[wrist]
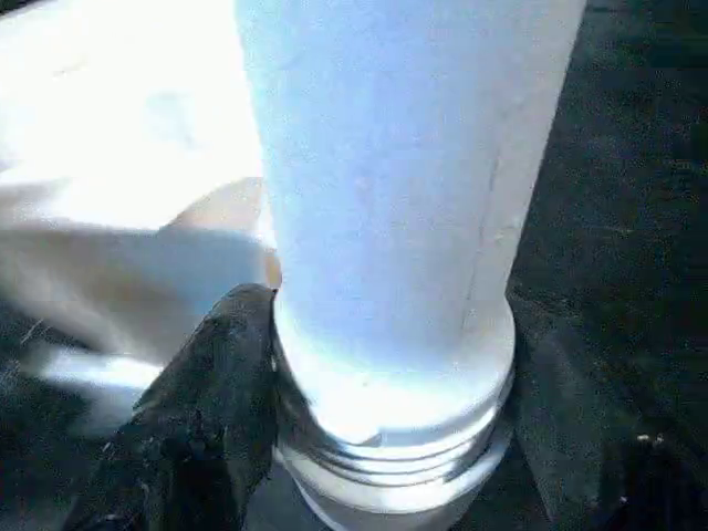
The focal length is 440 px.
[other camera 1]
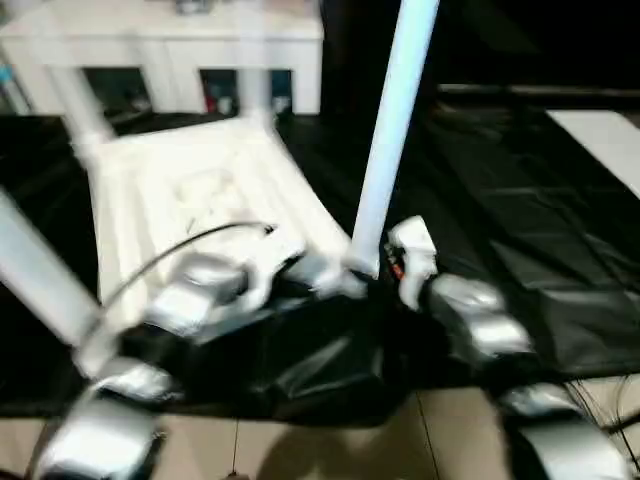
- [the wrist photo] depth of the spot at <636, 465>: 62 mm
